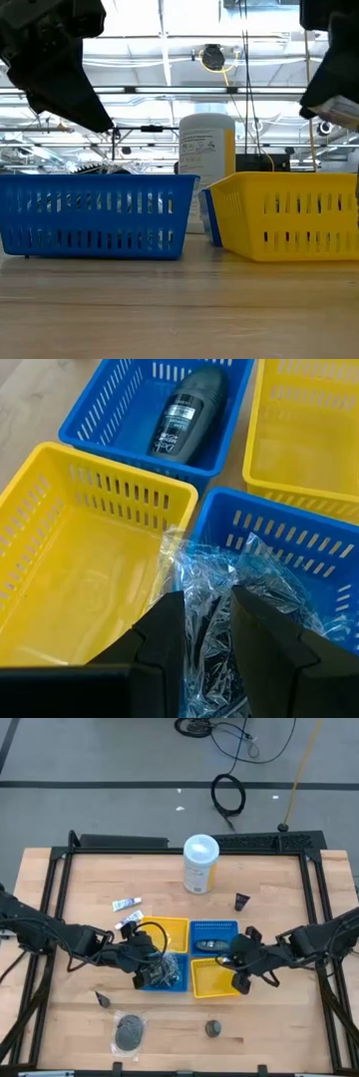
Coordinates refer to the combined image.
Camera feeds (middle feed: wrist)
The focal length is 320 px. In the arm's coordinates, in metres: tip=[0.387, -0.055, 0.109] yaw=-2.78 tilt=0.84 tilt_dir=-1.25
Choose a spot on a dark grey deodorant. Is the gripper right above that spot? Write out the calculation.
Dark grey deodorant: at (187, 414)
Going straight down, the gripper lands at: (193, 627)
Error right in the image ≈ 0.002 m
Error up in the image ≈ 0.170 m
Image right, in the arm's axes = (cos(yaw), sin(yaw)) = (cos(-2.78), sin(-2.78)) = (-0.935, -0.354)
Image up, in the arm's axes = (-sin(yaw), cos(yaw)) = (0.354, -0.935)
Move = error right · image right + error up · image up = 0.002 · (-0.935, -0.354) + 0.170 · (0.354, -0.935) = (0.058, -0.160) m
Target = tip + move = (0.387, -0.055) + (0.058, -0.160) = (0.445, -0.215) m
Length of the move = √(0.058² + (-0.160)²) = 0.170 m
Lined up (within 0.02 m)? 0.170 ≥ 0.02, so no
